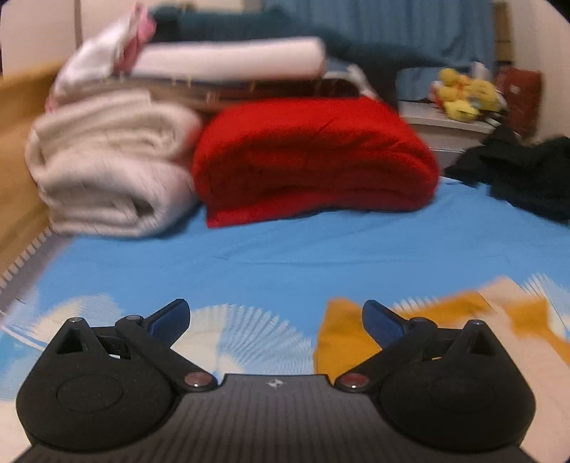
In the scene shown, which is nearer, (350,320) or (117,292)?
(350,320)

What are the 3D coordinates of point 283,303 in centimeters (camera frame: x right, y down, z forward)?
(0.8, 10.1, 40.1)

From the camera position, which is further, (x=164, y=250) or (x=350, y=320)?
(x=164, y=250)

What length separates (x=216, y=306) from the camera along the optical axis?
0.41 metres

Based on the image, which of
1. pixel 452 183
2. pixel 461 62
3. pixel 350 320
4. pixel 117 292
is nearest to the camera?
pixel 350 320

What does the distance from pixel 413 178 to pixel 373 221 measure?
0.13 m

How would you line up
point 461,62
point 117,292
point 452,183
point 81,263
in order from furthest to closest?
point 461,62 → point 452,183 → point 81,263 → point 117,292

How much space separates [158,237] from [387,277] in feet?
1.65

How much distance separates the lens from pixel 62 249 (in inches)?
24.08

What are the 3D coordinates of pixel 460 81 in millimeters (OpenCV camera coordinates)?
(900, -767, 901)

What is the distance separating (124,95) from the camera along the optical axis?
19.60 inches

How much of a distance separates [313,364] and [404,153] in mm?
418

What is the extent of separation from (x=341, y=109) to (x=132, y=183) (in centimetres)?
46.4

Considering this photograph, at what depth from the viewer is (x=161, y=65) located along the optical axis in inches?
19.98

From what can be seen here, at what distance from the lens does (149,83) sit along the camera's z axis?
0.50 meters

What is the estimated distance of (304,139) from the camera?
1.501 ft

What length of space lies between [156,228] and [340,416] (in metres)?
0.59

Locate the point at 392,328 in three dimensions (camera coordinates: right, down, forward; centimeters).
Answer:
(4.8, 3.8, 10.0)

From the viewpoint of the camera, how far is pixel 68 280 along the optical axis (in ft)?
1.61

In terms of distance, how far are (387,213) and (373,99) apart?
272 millimetres

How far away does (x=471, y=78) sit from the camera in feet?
2.86

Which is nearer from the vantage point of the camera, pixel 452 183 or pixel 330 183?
pixel 330 183

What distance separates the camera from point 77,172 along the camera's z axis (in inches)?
20.36
